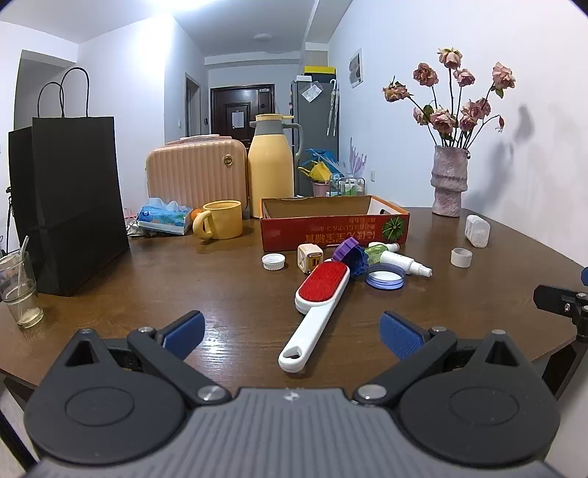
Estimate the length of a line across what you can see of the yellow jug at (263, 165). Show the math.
Actual size ≈ 13.5 cm
Opposite edges: (248, 165), (293, 165)
Size in the image = 293 − 248 = 45 px
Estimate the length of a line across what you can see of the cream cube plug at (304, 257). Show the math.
Actual size ≈ 5.0 cm
Opposite edges: (297, 265), (318, 246)
Size in the image = √((318 − 297)² + (265 − 246)²) = 28 px
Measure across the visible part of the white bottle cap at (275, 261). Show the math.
Actual size ≈ 4.0 cm
Opposite edges: (262, 261), (284, 261)
Size in the image = 284 − 262 = 22 px
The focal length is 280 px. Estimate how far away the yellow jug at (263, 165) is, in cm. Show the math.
Distance = focal length × actual size ÷ size in the image = 280 × 13.5 ÷ 45 = 84.0 cm
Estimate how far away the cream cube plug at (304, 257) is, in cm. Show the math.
Distance = focal length × actual size ÷ size in the image = 280 × 5.0 ÷ 28 = 50.0 cm
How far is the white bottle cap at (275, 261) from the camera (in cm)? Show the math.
Distance = focal length × actual size ÷ size in the image = 280 × 4.0 ÷ 22 = 50.9 cm
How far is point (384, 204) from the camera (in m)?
0.70
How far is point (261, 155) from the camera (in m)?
0.76
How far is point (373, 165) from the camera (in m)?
2.14
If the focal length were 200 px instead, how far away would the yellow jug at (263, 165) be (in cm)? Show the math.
Distance = focal length × actual size ÷ size in the image = 200 × 13.5 ÷ 45 = 60.0 cm
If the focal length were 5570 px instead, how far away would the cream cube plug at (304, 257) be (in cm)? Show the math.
Distance = focal length × actual size ÷ size in the image = 5570 × 5.0 ÷ 28 = 994.6 cm
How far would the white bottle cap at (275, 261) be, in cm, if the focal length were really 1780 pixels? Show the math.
Distance = focal length × actual size ÷ size in the image = 1780 × 4.0 ÷ 22 = 323.6 cm
